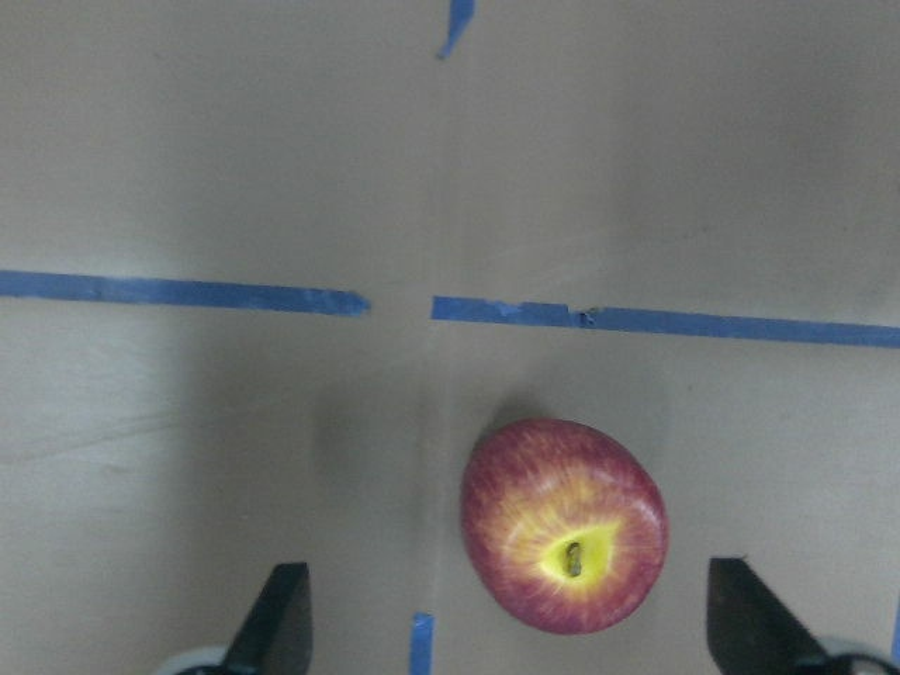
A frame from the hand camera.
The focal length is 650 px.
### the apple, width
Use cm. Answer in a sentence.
My estimate is 7.4 cm.

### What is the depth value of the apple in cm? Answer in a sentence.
The apple sits about 22.6 cm away.

